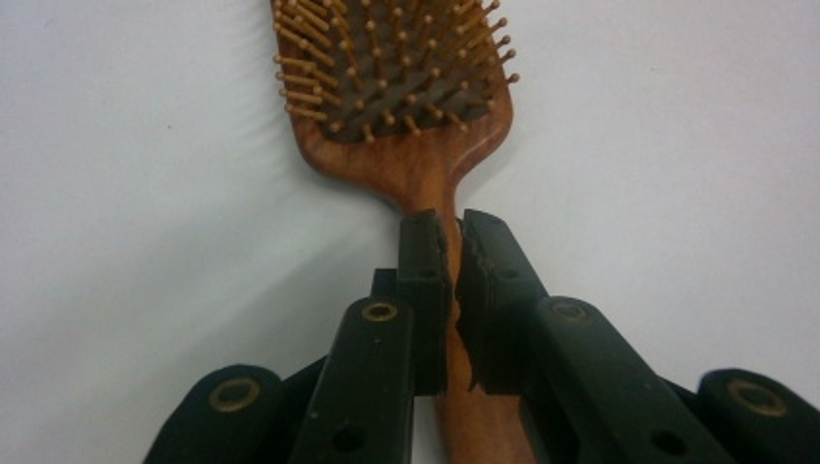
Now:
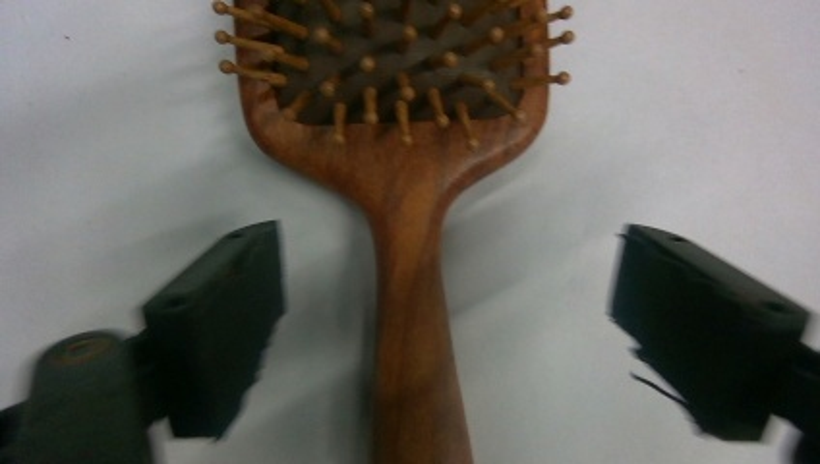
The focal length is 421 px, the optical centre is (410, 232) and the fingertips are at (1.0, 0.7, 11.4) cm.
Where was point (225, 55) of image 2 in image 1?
[284, 105]
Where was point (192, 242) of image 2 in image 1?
[266, 252]
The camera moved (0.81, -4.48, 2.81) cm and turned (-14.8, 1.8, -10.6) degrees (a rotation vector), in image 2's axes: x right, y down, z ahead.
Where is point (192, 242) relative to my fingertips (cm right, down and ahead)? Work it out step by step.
Same point in image 1: (266, 252)
Lens distortion: small
Without the rotation = (266, 252) rotated by (14.8, -1.8, 10.6) degrees = (256, 112)
Shift in y = 112 − 242 = -130 px
Pixels from centre = 112 − 232 = -120 px
Depth = (focal length × move down − pixels from centre × move ahead) ÷ shift = (421 × (-4.48) − (-120) × 2.81) ÷ (-130) = (-1886.08 − (-337.2)) ÷ (-130) = -1548.88 ÷ (-130) = 11.9 cm
Right of the camera = (x − centre x) × depth ÷ focal length = (192 − 410) × 11.9 ÷ 421 = -6.2 cm
Down from the camera = (y − centre y) × depth ÷ focal length = (242 − 232) × 11.9 ÷ 421 = 0.3 cm
From the fingertips = (right, down, depth) − fingertips = (-6.2, 0.3, 11.9) − (1.0, 0.7, 11.4) = (-7.2, -0.4, 0.5) cm
Would the fingertips close on that exact spot? no
